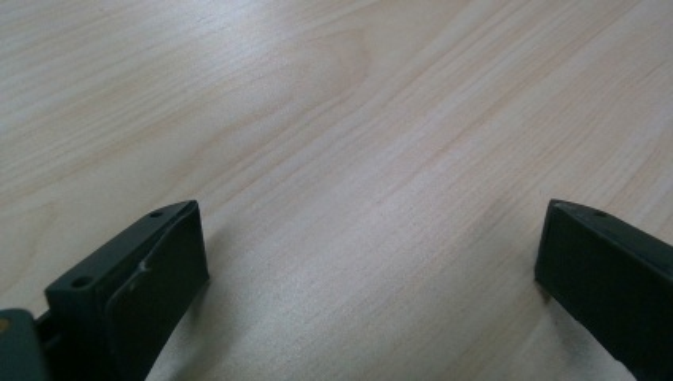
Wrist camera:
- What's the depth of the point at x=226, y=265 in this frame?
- about 4.8 inches
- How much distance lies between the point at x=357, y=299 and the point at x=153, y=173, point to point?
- about 3.7 inches
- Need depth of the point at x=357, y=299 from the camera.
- about 4.6 inches
